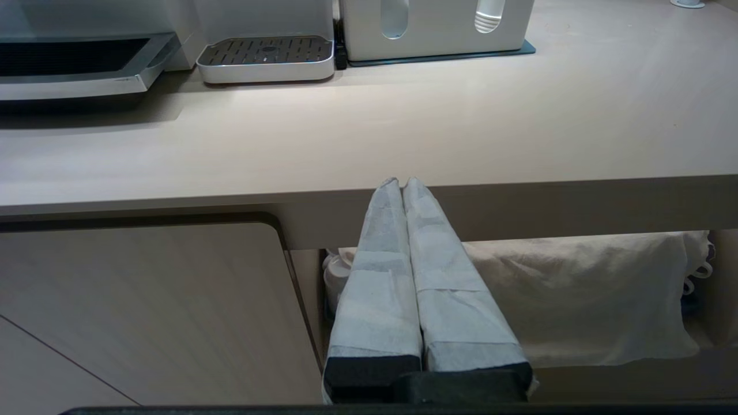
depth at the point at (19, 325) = 21 in
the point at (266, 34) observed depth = 22 in
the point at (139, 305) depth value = 20 in
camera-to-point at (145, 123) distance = 18 in
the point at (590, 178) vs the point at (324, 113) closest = the point at (590, 178)
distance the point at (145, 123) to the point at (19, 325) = 14 in
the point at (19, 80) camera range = 17 in
